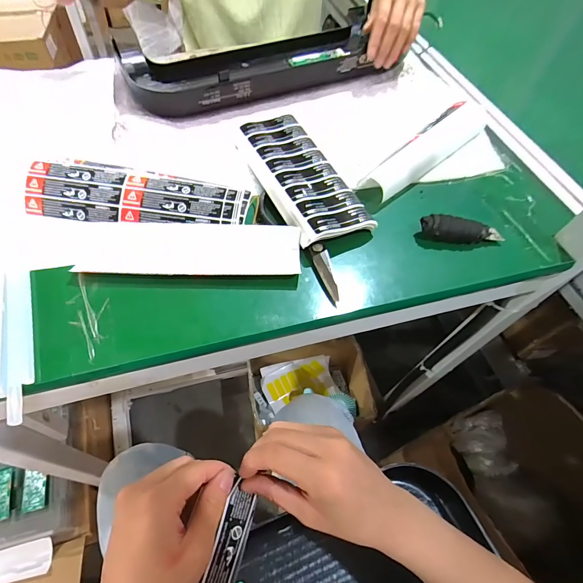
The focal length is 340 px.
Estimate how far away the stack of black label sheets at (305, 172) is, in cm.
43.8
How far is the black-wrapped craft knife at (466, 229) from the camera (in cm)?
40.7
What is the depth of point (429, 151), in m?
0.463
